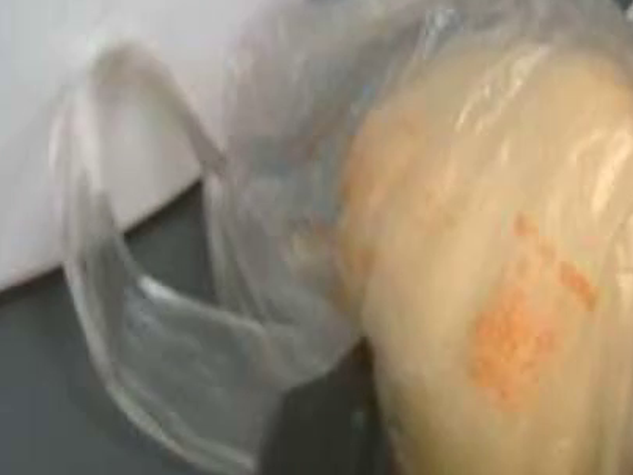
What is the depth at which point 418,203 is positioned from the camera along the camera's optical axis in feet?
0.34

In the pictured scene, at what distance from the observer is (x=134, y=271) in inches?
6.26

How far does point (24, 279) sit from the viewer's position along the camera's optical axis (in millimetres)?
172

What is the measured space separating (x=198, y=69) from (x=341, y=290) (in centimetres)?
6.7

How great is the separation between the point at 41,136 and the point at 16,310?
0.03 meters

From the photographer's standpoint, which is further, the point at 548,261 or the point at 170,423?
the point at 170,423

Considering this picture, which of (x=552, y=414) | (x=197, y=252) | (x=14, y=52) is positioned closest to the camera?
(x=552, y=414)

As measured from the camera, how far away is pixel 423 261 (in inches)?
3.97

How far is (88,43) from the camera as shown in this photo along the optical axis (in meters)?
0.15

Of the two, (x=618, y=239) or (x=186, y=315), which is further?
(x=186, y=315)

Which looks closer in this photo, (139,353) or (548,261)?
(548,261)

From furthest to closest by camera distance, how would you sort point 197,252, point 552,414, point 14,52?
point 197,252
point 14,52
point 552,414

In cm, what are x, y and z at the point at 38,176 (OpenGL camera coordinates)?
(-5.1, 0.8, -15.8)

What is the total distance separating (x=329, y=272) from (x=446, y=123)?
25mm

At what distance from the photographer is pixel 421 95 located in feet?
0.37

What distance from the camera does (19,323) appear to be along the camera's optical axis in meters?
0.17

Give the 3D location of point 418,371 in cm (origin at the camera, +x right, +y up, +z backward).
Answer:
(1.3, -1.3, -9.7)

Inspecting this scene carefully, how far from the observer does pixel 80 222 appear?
0.16 meters

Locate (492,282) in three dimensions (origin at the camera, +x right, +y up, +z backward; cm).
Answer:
(2.2, -0.4, -9.6)

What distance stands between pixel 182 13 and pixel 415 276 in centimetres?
7.7

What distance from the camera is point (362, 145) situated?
115mm
